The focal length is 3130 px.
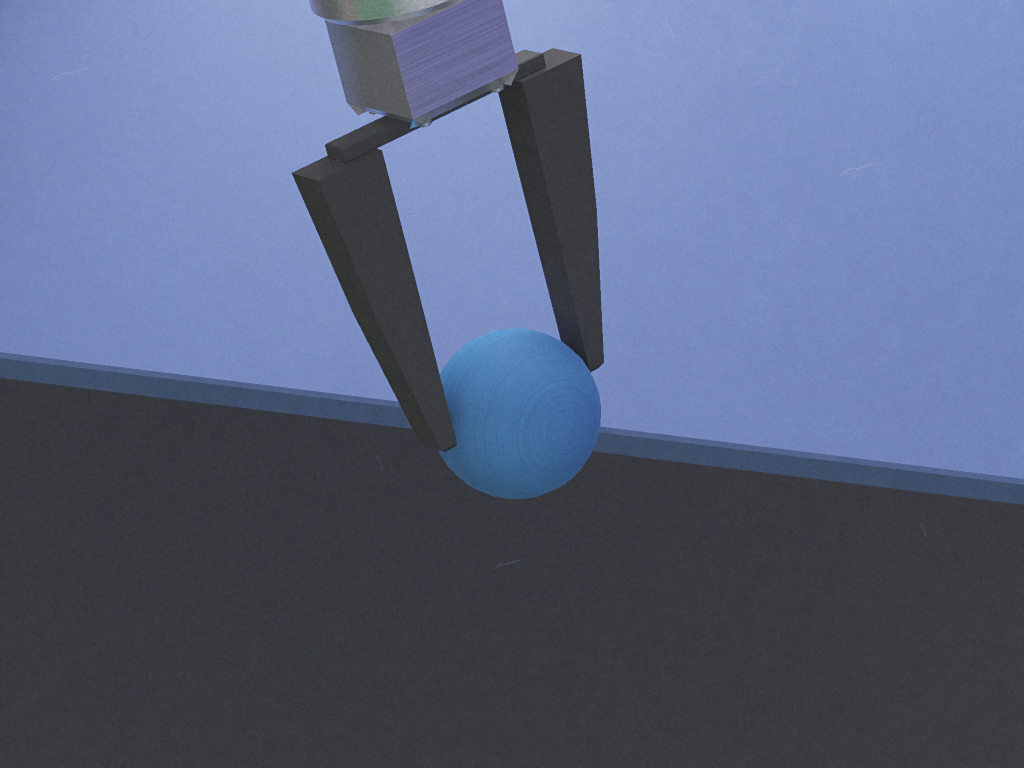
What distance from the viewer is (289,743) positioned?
2002 mm

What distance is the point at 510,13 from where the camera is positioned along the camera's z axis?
144.5cm

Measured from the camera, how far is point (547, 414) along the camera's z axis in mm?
1193

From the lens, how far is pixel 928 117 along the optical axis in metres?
1.430

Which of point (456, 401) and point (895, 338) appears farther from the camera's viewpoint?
point (895, 338)

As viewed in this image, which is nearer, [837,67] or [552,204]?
[552,204]

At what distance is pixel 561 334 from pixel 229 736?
82.8 cm

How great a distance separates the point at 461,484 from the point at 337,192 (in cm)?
93.5

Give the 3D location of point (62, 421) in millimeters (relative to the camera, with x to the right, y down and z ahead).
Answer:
(-298, 25, 2076)

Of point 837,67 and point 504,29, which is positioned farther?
point 837,67

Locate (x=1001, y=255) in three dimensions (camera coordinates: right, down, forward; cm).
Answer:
(22.0, -5.8, 140.7)

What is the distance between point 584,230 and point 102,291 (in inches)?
10.90

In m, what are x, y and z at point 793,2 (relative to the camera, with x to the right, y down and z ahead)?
(0.130, -0.176, 1.450)

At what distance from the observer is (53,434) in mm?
2072

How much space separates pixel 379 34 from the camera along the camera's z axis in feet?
3.709

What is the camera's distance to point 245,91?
142.9 centimetres

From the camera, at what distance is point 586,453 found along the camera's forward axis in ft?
3.978

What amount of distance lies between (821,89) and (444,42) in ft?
1.112

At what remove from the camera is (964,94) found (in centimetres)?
143.5

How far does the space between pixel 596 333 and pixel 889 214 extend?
0.236 metres

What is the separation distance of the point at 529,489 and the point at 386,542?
2.783 feet
